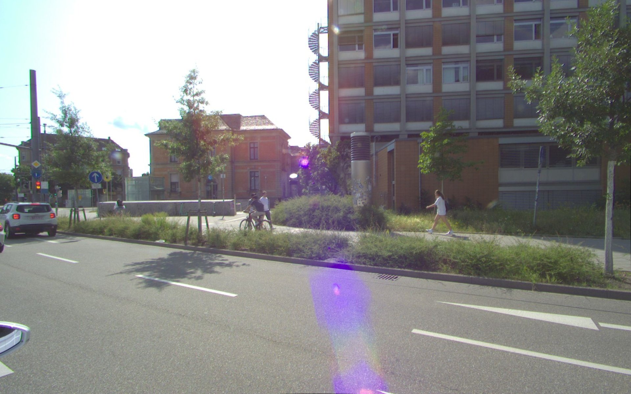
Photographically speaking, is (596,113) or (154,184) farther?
(154,184)

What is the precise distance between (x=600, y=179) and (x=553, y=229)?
1215 centimetres

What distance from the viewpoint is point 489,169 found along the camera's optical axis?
20.4 metres

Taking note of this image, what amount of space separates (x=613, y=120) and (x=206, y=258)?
9.52 m

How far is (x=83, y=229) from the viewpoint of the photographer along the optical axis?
54.8 feet

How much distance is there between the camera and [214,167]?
12.0 metres

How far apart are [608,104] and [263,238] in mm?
8404

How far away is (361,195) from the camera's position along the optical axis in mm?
14927

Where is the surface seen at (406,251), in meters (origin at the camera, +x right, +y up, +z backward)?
(2.05, -1.05, -7.33)

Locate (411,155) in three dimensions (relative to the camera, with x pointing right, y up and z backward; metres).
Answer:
(6.28, 3.01, -21.16)

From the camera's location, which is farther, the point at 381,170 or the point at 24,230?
the point at 381,170

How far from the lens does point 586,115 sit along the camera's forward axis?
553 centimetres

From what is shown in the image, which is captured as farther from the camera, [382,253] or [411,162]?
[411,162]

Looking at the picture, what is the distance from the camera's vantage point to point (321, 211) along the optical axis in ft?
51.4

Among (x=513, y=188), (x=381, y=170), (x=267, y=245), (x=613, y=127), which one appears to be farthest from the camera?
(x=381, y=170)

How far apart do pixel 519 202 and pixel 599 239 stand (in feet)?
35.5

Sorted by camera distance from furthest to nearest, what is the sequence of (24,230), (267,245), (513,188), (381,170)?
(381,170) > (513,188) > (24,230) > (267,245)

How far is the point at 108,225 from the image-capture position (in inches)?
610

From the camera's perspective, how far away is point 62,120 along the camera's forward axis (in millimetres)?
17865

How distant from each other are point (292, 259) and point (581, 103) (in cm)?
668

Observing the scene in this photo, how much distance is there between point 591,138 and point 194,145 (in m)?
11.0

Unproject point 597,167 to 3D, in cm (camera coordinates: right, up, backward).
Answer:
(1711, 207, -1959)

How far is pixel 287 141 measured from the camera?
51.6m
